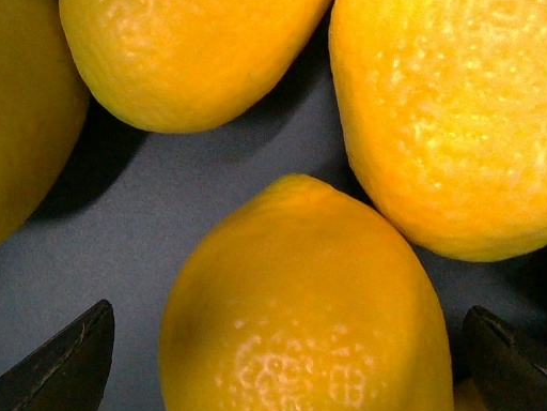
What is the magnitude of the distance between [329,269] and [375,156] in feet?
0.09

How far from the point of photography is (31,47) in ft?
0.31

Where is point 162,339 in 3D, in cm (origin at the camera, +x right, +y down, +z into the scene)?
(-2.4, 2.9, 9.0)

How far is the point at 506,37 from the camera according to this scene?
0.238 feet

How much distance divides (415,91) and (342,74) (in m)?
0.02

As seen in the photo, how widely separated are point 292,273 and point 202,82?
0.04 meters

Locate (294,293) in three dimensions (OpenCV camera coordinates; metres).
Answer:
(0.004, 0.015, 0.073)

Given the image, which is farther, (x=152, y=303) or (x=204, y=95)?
(x=152, y=303)

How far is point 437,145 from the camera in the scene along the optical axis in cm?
7.8

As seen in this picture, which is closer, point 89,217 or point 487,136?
point 487,136

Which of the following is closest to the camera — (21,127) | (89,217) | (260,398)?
(260,398)

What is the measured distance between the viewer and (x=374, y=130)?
0.278 feet

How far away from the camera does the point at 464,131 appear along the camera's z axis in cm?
7.6

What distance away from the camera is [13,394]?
6.5cm

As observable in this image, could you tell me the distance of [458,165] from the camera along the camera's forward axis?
7.8 cm

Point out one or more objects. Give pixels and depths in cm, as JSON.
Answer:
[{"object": "roundish yellow-orange lemon", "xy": [306, 335], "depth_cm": 7.0}]

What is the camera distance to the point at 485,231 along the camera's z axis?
82 millimetres

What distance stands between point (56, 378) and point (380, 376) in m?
0.06
